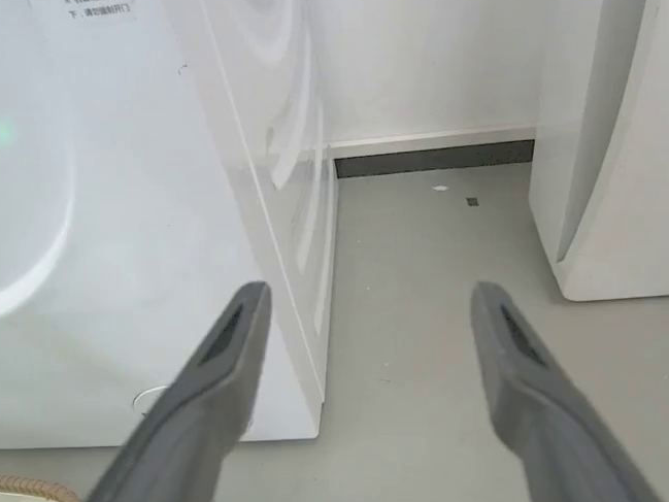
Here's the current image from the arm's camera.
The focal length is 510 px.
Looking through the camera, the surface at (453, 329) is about 63.3cm away.
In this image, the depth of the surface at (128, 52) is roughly 25.7cm.
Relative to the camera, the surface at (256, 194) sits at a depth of 36.4cm.
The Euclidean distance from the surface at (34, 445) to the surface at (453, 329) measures 50.2cm.
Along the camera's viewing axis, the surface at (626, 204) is 49.3cm out.
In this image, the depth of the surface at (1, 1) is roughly 26.3cm.
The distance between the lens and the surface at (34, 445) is 56.5cm.
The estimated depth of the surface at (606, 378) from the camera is 54.3cm.
